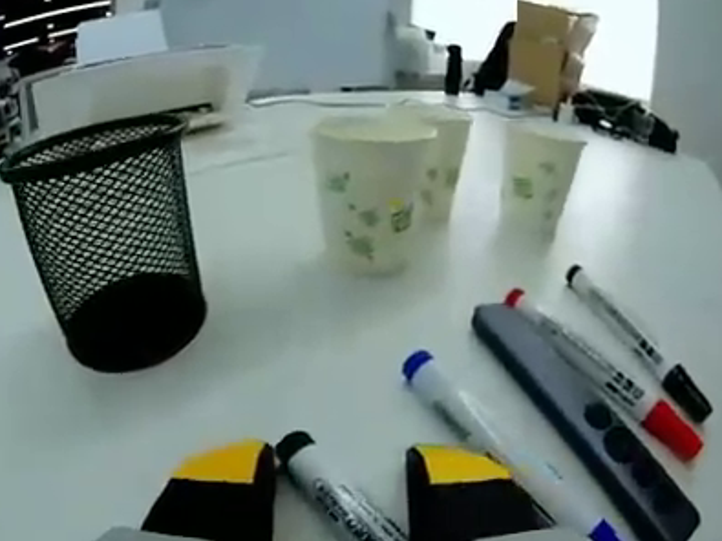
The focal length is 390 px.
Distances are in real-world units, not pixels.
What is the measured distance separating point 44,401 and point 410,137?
0.23 m

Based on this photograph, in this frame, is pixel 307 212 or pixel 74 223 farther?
pixel 307 212

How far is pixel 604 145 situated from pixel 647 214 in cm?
54.9

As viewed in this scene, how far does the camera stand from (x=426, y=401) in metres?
0.15

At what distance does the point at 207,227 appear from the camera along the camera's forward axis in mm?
274

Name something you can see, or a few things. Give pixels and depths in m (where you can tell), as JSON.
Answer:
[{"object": "black-capped whiteboard marker", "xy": [346, 512], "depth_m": 0.098}, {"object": "red marker", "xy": [609, 379], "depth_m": 0.145}, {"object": "black mesh pen holder", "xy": [110, 242]}, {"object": "blue marker", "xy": [518, 459], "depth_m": 0.115}, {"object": "dark flat laser pointer", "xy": [582, 423], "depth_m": 0.122}]

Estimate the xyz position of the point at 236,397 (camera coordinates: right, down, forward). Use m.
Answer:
(-0.049, 0.051, 0.144)

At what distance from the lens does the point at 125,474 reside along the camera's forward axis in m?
0.10

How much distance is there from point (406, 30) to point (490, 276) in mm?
2279

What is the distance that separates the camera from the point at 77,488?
0.09 metres

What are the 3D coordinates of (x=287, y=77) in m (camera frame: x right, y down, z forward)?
(-0.221, -0.608, 1.091)

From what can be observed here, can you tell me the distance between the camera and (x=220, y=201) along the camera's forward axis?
319 millimetres

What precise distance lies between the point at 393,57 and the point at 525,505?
1.58 metres

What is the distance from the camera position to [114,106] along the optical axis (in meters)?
0.53

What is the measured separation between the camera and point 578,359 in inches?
6.27

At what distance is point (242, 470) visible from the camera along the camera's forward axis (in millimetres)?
87

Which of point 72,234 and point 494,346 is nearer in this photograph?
point 72,234

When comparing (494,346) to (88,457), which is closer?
(88,457)
